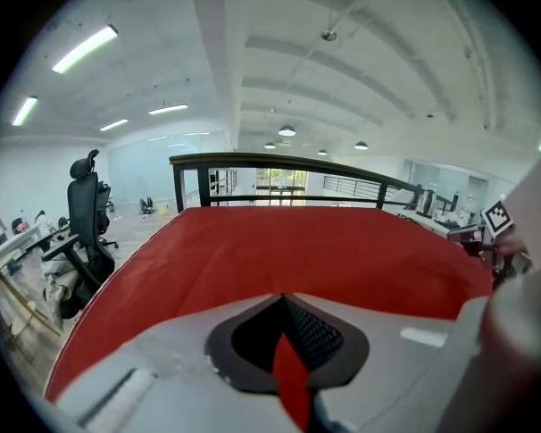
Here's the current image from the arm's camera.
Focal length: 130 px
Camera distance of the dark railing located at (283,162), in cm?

73.6 centimeters.

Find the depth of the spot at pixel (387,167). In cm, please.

433.9 centimeters.

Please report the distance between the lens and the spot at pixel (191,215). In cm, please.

50.9 centimeters.

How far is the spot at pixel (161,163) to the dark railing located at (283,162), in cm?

568.4 centimeters.

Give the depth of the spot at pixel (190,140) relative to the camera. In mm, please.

4479 millimeters.

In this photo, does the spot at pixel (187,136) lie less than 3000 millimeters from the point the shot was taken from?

No.

